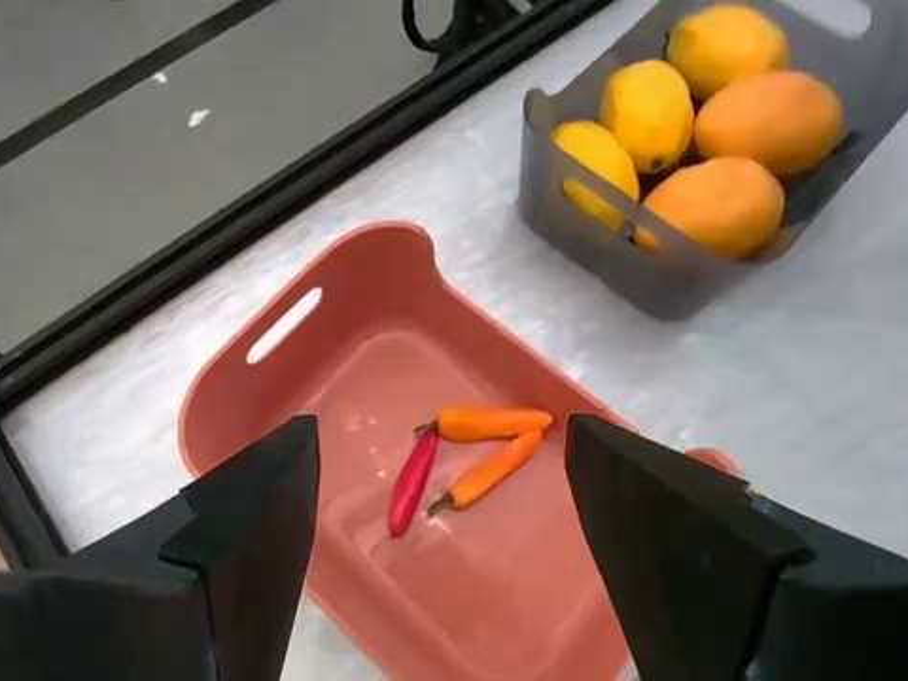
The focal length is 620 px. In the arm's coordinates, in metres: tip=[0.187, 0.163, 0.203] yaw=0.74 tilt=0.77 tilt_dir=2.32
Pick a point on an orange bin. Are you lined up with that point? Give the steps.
Orange bin: at (468, 602)
Spot straight below the gripper: (417, 560)
Offset right in the picture ≈ 0.023 m
Offset up in the picture ≈ -0.019 m
Picture right, in the arm's axes = (cos(yaw), sin(yaw)) = (cos(0.74), sin(0.74)) = (0.738, 0.674)
Picture up, in the arm's axes = (-sin(yaw), cos(yaw)) = (-0.674, 0.738)
Move = offset right × picture right + offset up × picture up = 0.023 × (0.738, 0.674) + (-0.019) × (-0.674, 0.738) = (0.030, 0.001) m
Target = tip + move = (0.187, 0.163) + (0.030, 0.001) = (0.217, 0.164) m
Distance to move = √(0.030² + 0.001²) = 0.030 m
Lined up (within 0.02 m)? 0.030 ≥ 0.02, so no
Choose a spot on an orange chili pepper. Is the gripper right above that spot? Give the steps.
Orange chili pepper: at (498, 466)
Spot straight below the gripper: (417, 560)
Offset right in the picture ≈ 0.040 m
Offset up in the picture ≈ 0.042 m
Picture right, in the arm's axes = (cos(yaw), sin(yaw)) = (cos(0.74), sin(0.74)) = (0.738, 0.674)
Picture up, in the arm's axes = (-sin(yaw), cos(yaw)) = (-0.674, 0.738)
Move = offset right × picture right + offset up × picture up = 0.040 × (0.738, 0.674) + 0.042 × (-0.674, 0.738) = (0.001, 0.058) m
Target = tip + move = (0.187, 0.163) + (0.001, 0.058) = (0.188, 0.221) m
Distance to move = √(0.001² + 0.058²) = 0.058 m
Lined up (within 0.02 m)? 0.058 ≥ 0.02, so no
